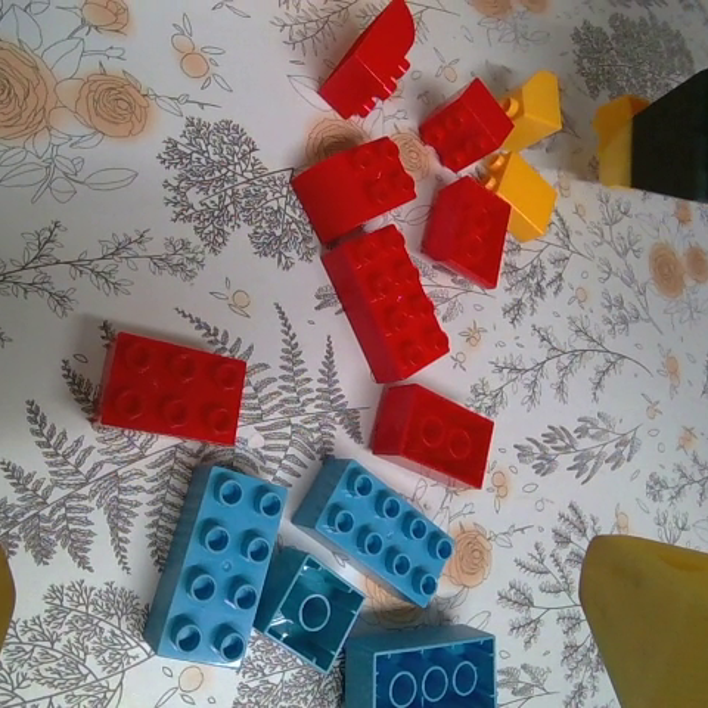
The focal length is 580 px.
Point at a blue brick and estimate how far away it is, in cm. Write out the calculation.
Pixel: (207, 598)
Edges: (189, 660), (240, 474)
Size in the image = sqrt((240 - 189)**2 + (660 - 474)**2) = 193 px
Actual size ~ 6.3 cm
Depth = focal length * actual size / size in the image = 580 * 6.3 / 193 = 18.9 cm
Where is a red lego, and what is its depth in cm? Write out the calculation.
Pixel: (167, 390)
Edges: (104, 377), (239, 399)
Size in the image = sqrt((239 - 104)**2 + (399 - 377)**2) = 137 px
Actual size ~ 4.8 cm
Depth = focal length * actual size / size in the image = 580 * 4.8 / 137 = 20.3 cm
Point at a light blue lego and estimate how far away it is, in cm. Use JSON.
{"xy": [425, 667], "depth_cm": 22.6}
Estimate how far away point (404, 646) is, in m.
0.22
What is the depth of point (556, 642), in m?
0.29
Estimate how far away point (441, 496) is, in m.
0.27
